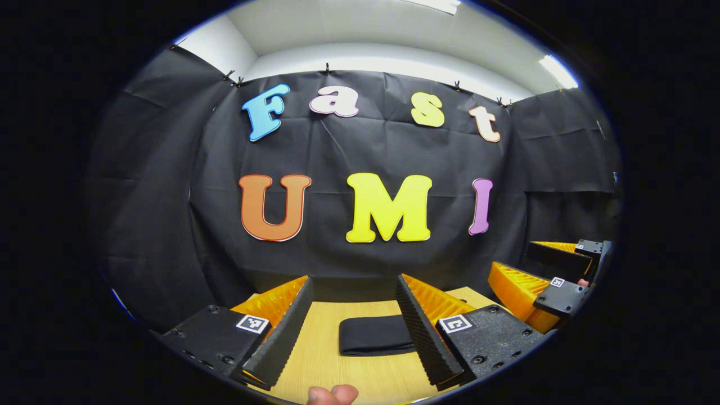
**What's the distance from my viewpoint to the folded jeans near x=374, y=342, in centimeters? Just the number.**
37.1

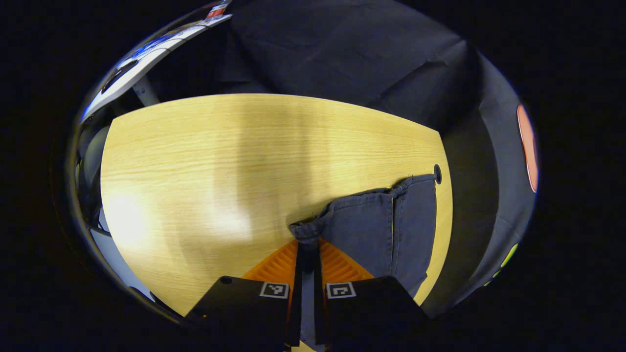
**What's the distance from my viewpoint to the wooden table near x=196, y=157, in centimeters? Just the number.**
12.0

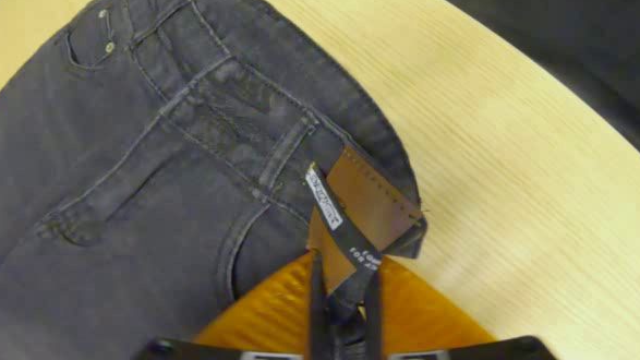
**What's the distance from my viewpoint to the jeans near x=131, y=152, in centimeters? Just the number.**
17.9

